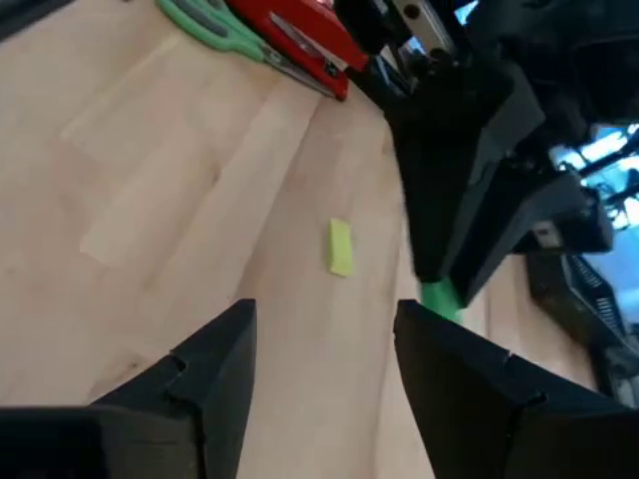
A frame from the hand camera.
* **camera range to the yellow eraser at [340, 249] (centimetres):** 36
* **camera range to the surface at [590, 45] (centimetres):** 18
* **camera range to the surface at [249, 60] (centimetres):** 40
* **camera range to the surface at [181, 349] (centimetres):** 7
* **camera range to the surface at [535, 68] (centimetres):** 18
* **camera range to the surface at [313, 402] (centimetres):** 28
